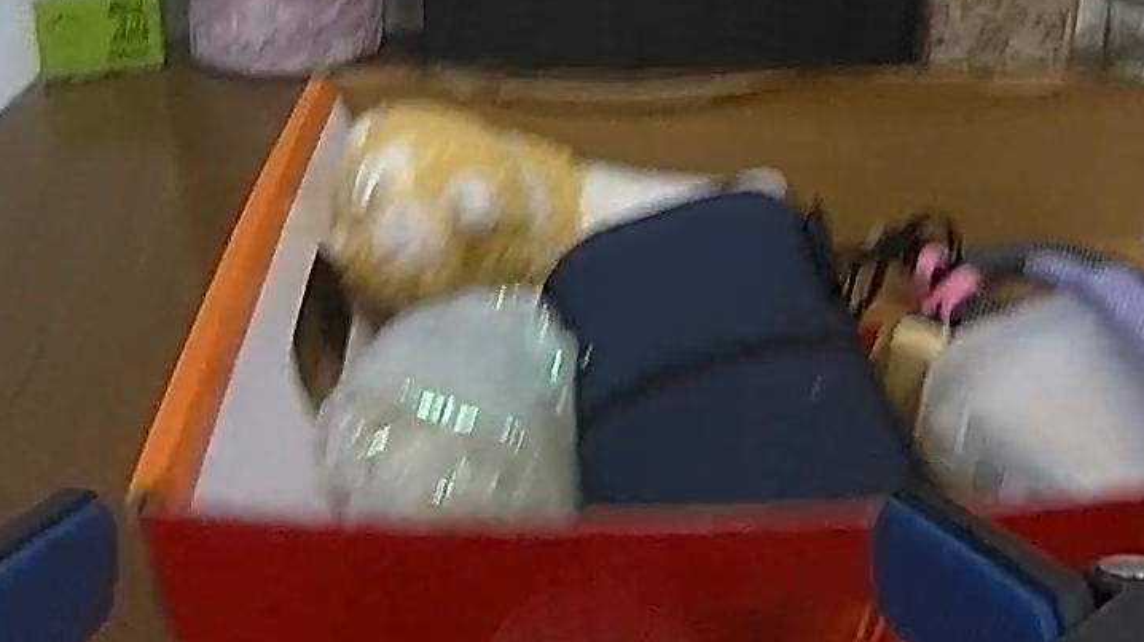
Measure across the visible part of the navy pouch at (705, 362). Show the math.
Physical size ≈ 6.4 cm
Edges: (578, 386), (858, 334)
Apparent size = √((858 - 578)² + (386 - 334)²) = 285 px
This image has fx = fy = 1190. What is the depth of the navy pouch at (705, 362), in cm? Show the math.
Distance from the camera = focal length × physical size / apparent size = 1190 × 6.4 / 285 = 26.7 cm
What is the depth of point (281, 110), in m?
0.581
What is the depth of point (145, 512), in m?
0.184
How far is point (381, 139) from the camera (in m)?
0.309
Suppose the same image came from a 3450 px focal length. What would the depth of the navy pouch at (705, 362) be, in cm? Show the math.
Distance from the camera = focal length × physical size / apparent size = 3450 × 6.4 / 285 = 77.5 cm
